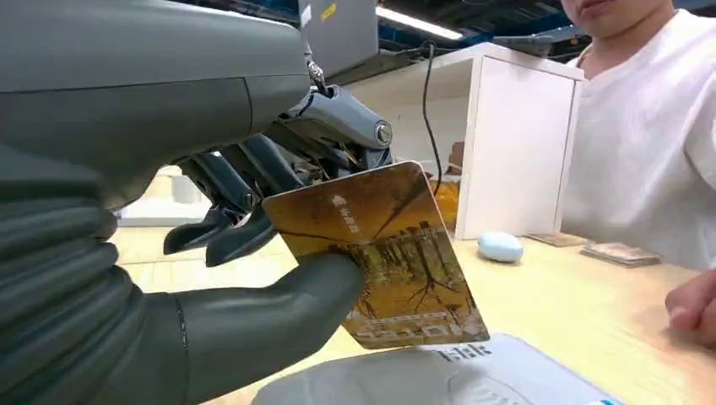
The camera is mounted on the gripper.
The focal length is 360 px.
- I'd like the distance from the camera to point (136, 223). Use inches. No need to be exact. Number only.
= 18
